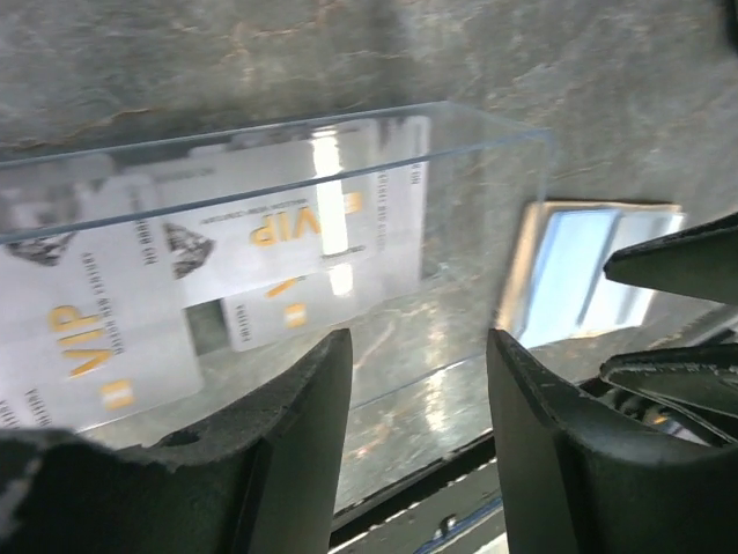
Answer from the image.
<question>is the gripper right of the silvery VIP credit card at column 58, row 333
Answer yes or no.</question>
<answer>Yes.</answer>
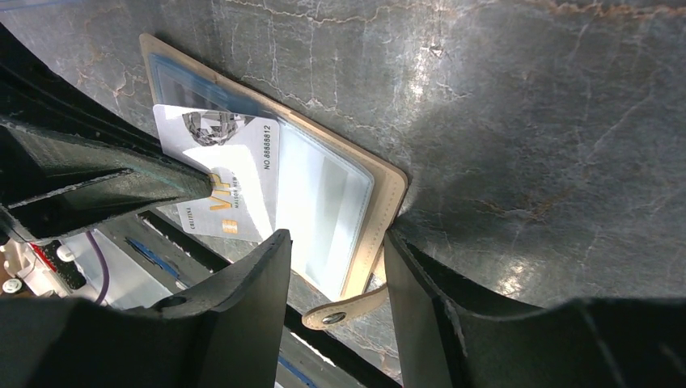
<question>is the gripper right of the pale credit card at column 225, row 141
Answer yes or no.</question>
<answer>Yes.</answer>
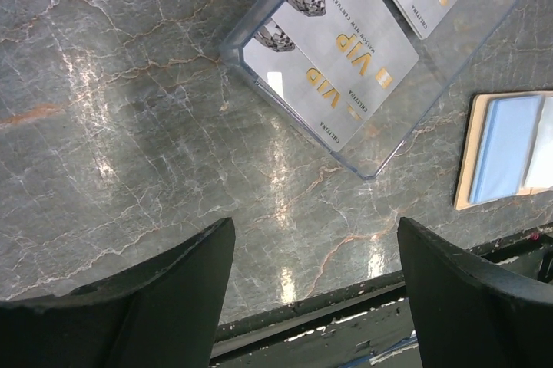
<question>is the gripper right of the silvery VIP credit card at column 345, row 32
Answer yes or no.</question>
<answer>No.</answer>
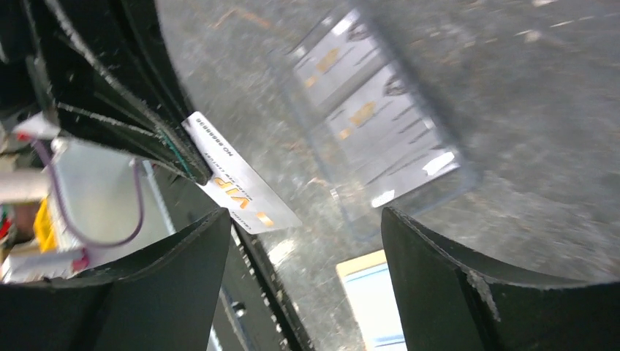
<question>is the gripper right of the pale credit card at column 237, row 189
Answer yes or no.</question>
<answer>Yes.</answer>
